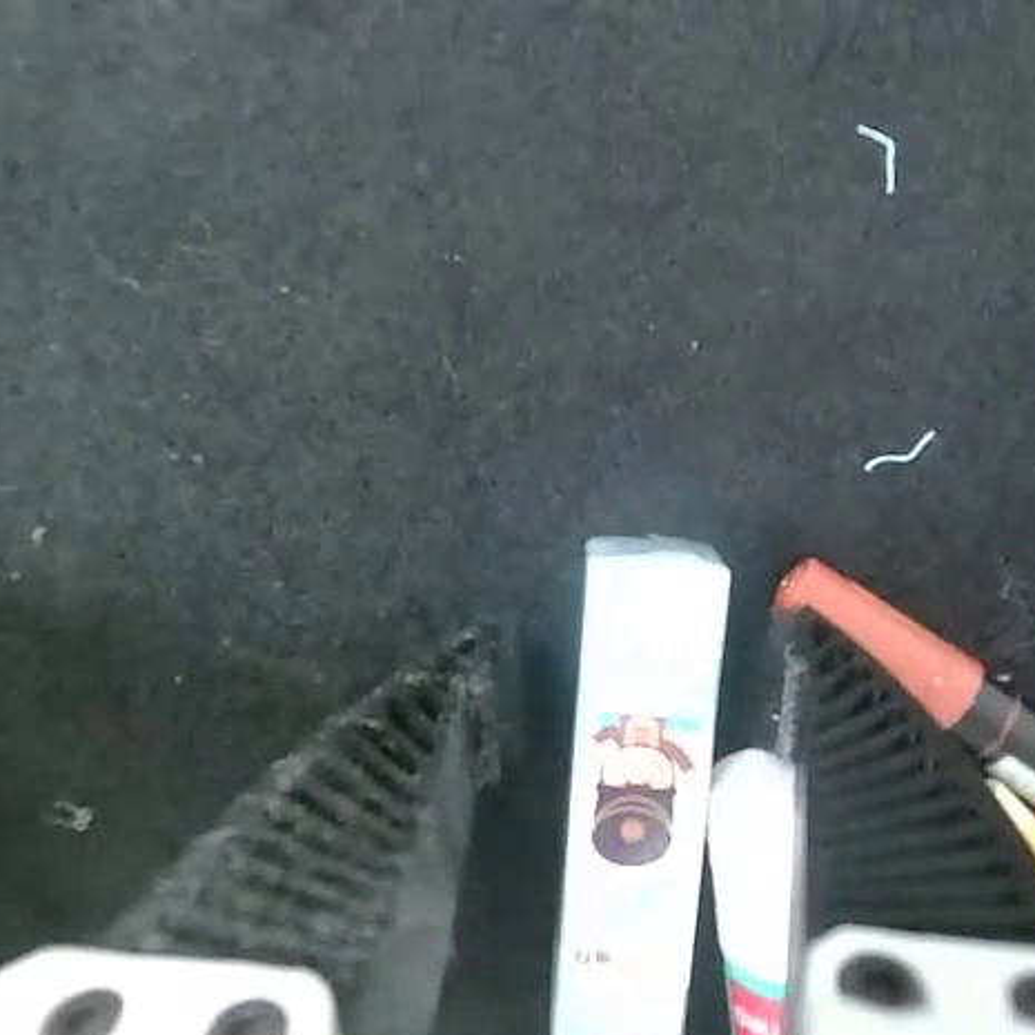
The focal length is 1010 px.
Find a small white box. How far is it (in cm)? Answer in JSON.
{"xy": [657, 590], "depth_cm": 11.2}
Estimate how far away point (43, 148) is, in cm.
11.6
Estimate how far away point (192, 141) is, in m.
0.116
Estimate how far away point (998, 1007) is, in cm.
7.1
